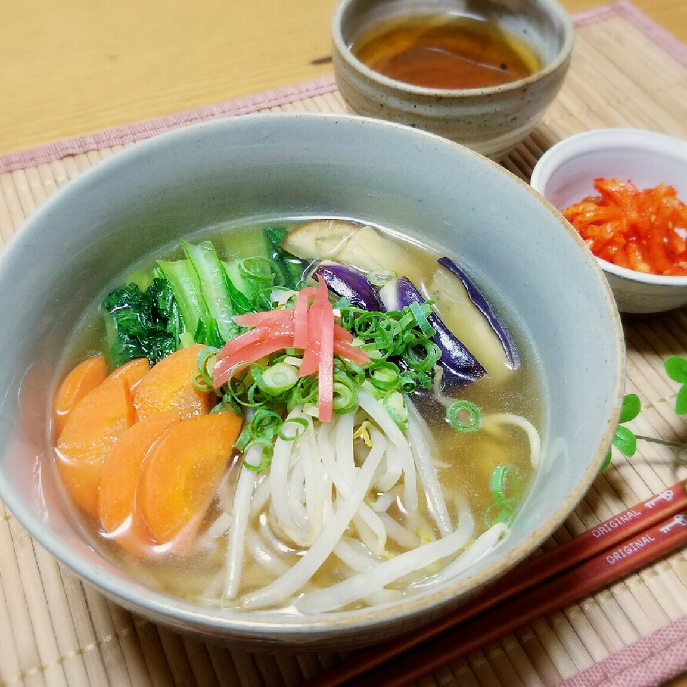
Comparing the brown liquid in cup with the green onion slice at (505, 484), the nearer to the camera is the green onion slice.
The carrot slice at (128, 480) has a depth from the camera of 23.8 centimetres.
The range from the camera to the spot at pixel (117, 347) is 27.4 centimetres.
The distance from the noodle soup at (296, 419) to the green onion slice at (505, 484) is 6.1 centimetres.
